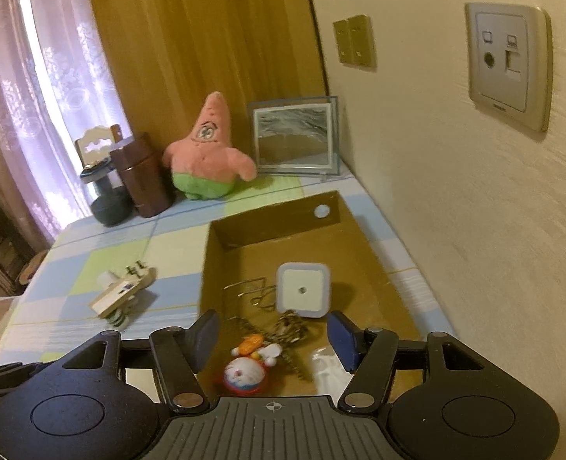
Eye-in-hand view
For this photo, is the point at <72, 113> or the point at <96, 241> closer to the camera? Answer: The point at <96, 241>.
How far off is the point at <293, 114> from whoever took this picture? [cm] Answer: ~62.3 centimeters.
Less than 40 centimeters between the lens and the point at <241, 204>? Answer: No.
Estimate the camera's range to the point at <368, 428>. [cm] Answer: ~4.7 centimeters.
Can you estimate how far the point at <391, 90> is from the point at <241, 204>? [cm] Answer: ~39.0 centimeters.
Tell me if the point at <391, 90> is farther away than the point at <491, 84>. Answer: Yes.
